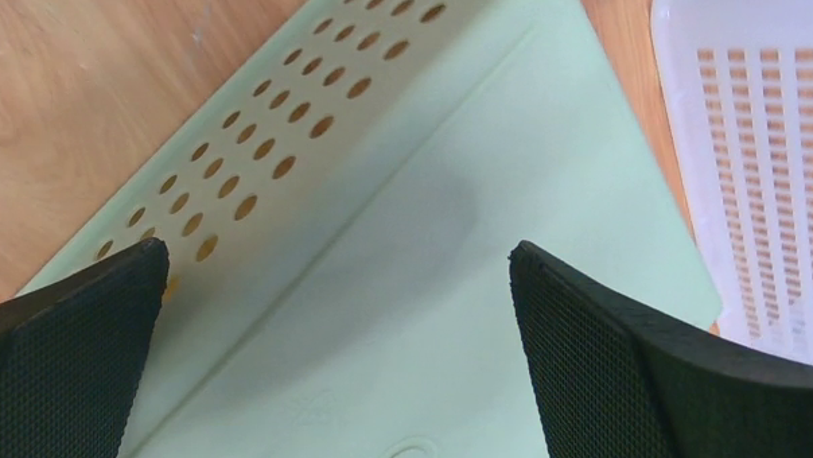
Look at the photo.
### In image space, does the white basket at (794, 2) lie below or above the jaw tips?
above

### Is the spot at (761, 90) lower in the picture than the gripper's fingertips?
no

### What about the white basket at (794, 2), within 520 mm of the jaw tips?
yes

